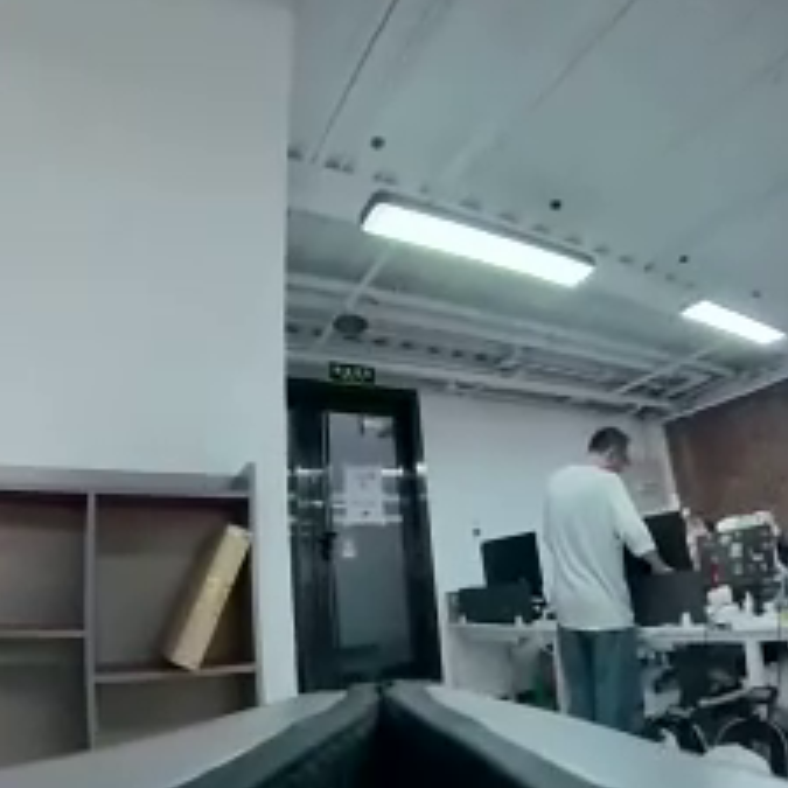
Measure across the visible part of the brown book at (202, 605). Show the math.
True size ≈ 22.1 cm
Edge pixels: (179, 663), (235, 527)
Size in pixels = √((235 - 179)² + (663 - 527)²) = 147 px
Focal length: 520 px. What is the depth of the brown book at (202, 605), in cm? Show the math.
Distance = focal length · true size / size in pixels = 520 · 22.1 / 147 = 78.2 cm
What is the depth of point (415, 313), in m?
3.239
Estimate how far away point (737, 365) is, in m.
4.524
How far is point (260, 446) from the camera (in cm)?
102.0
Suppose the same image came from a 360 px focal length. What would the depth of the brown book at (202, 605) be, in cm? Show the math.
Distance = focal length · true size / size in pixels = 360 · 22.1 / 147 = 54.1 cm
